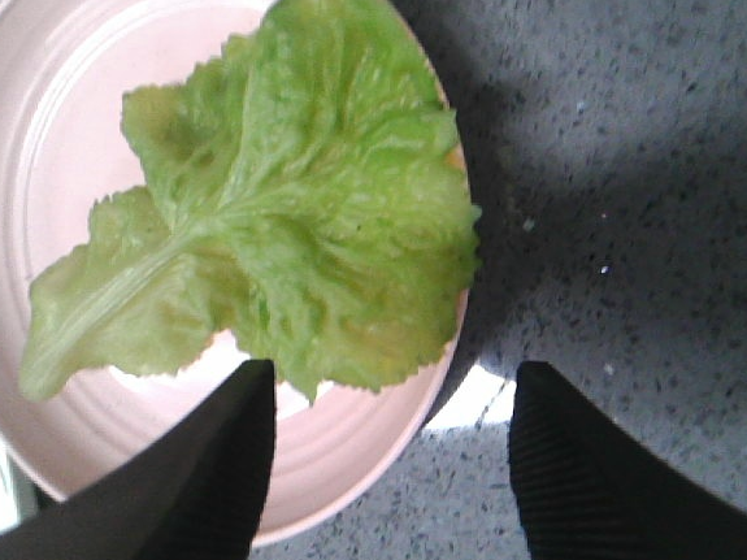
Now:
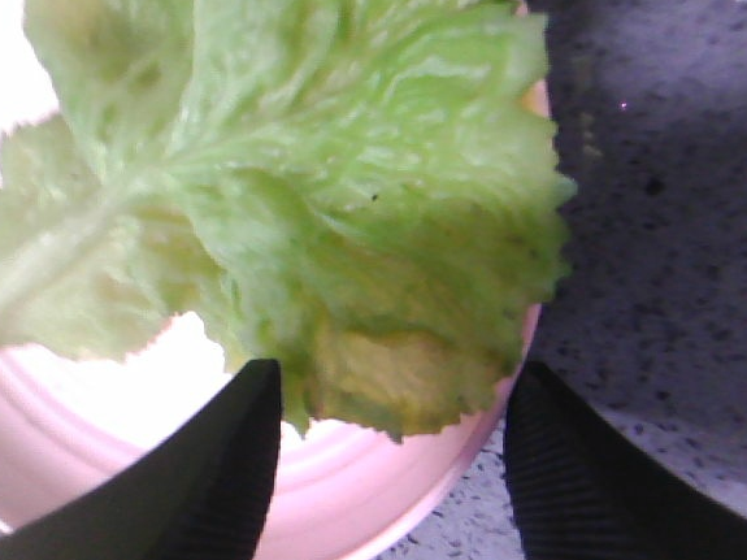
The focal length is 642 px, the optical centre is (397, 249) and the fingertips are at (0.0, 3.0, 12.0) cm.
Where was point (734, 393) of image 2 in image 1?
[584, 363]
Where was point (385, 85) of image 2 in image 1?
[363, 153]
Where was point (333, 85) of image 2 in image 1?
[331, 157]
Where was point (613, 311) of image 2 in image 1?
[505, 309]
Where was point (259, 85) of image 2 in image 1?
[283, 158]
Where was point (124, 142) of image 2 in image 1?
[189, 200]
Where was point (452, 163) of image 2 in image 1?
[406, 200]
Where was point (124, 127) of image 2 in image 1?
[189, 191]
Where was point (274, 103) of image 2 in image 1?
[293, 169]
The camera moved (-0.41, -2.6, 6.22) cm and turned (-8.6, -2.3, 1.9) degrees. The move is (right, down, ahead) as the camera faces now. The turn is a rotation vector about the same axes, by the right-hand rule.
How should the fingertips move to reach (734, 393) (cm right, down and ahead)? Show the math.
Same point in image 1: (584, 363)
Lens distortion: small
Without the rotation = (584, 363) rotated by (8.6, 2.3, -1.9) degrees = (611, 260)
Parallax in y = 260 - 393 = -133 px
Pixels from centre = 260 - 249 = 11 px
Depth = (focal length * move down - pixels from centre * move ahead) / parallax = (642 * (-2.6) - 11 * 6.22) / (-133) = (-1669.2 - 68.42) / (-133) = -1737.62 / (-133) = 13.1 cm
Right of the camera = (x - centre x) * depth / focal length = (734 - 397) * 13.1 / 642 = 6.9 cm
Down from the camera = (y - centre y) * depth / focal length = (393 - 249) * 13.1 / 642 = 2.9 cm
Offset = (right, down, depth) - fingertips = (6.9, 2.9, 13.1) - (0.0, 3.0, 12.0) = (6.9, -0.1, 1.1) cm
Between the fingers? no
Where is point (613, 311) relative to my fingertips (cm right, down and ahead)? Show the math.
Same point in image 1: (505, 309)
Lens distortion: small
Without the rotation = (505, 309) rotated by (8.6, 2.3, -1.9) degrees = (532, 208)
Parallax in y = 208 - 311 = -103 px
Pixels from centre = 208 - 249 = -41 px
Depth = (focal length * move down - pixels from centre * move ahead) / parallax = (642 * (-2.6) - (-41) * 6.22) / (-103) = (-1669.2 - (-255.02)) / (-103) = -1414.18 / (-103) = 13.7 cm
Right of the camera = (x - centre x) * depth / focal length = (613 - 397) * 13.7 / 642 = 4.6 cm
Down from the camera = (y - centre y) * depth / focal length = (311 - 249) * 13.7 / 642 = 1.3 cm
Offset = (right, down, depth) - fingertips = (4.6, 1.3, 13.7) - (0.0, 3.0, 12.0) = (4.6, -1.7, 1.7) cm
Between the fingers? no
